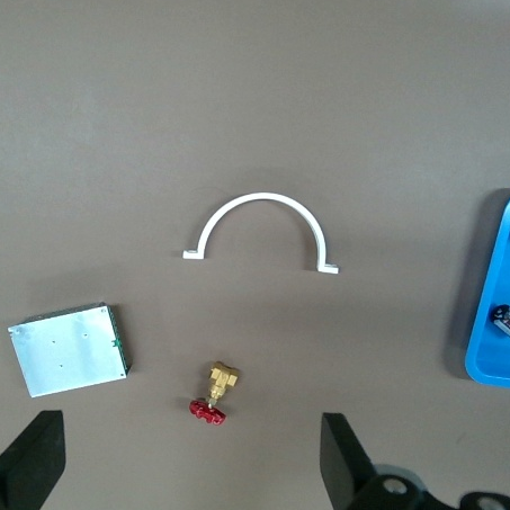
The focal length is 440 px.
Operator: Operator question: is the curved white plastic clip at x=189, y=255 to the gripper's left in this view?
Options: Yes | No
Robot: Yes
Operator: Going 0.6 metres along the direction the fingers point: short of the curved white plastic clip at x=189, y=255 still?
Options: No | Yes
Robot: No
